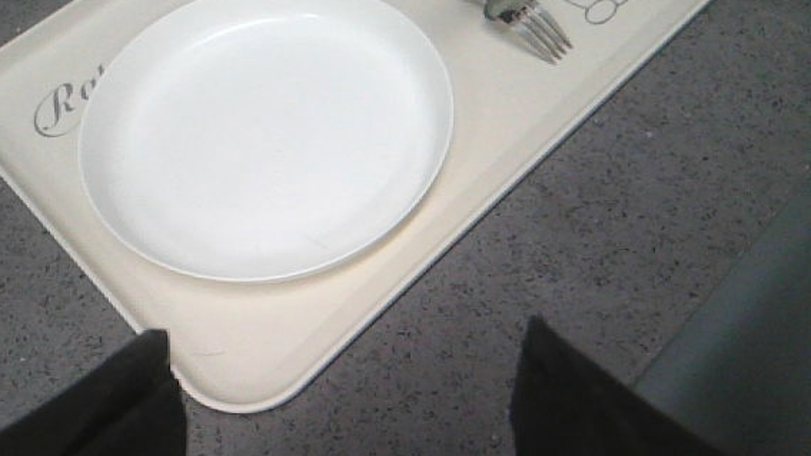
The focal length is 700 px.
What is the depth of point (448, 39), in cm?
38.7
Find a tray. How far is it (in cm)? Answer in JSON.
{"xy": [249, 342], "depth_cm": 30.6}
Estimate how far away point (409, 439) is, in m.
0.28
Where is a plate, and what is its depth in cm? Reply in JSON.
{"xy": [265, 132], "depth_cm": 36.4}
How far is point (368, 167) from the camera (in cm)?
34.6
